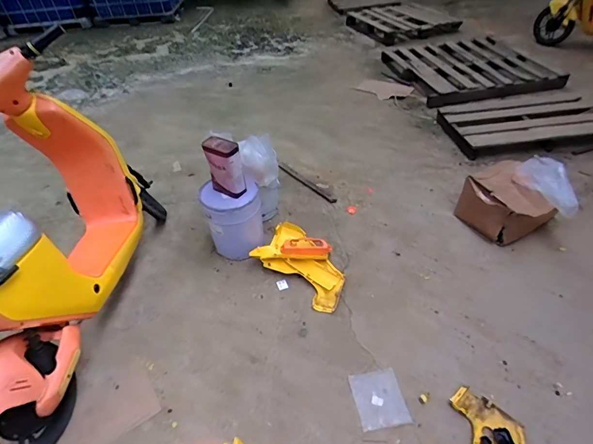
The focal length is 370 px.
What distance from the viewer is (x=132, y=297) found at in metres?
1.781

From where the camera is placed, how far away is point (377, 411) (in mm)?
1346

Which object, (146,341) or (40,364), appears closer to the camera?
(40,364)

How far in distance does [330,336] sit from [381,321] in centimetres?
23.5

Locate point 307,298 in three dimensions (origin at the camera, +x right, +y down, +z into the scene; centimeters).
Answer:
(5.1, 35.6, 174.2)

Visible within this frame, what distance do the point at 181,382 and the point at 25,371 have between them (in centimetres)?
52.1

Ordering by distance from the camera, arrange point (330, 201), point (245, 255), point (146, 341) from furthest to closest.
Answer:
point (330, 201) > point (245, 255) > point (146, 341)

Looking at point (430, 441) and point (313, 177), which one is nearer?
point (430, 441)

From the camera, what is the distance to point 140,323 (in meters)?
1.663

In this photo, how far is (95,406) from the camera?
1413 mm

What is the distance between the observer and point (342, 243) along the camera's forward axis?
198.5cm

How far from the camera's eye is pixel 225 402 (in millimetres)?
1400

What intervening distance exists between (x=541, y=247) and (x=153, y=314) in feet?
6.371

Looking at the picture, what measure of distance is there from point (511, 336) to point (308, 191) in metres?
1.344

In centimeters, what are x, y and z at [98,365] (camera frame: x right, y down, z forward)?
(-81.2, 58.8, 152.8)

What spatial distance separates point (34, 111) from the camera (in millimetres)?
1440

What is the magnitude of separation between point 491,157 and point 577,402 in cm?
171.4

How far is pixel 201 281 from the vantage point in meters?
1.834

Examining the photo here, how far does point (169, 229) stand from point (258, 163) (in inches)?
27.82

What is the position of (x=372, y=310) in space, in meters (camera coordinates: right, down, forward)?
(0.343, 0.397, 1.677)

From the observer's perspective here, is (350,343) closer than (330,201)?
Yes

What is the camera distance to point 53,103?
1484 mm

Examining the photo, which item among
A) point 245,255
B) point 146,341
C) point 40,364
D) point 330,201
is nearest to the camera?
point 40,364
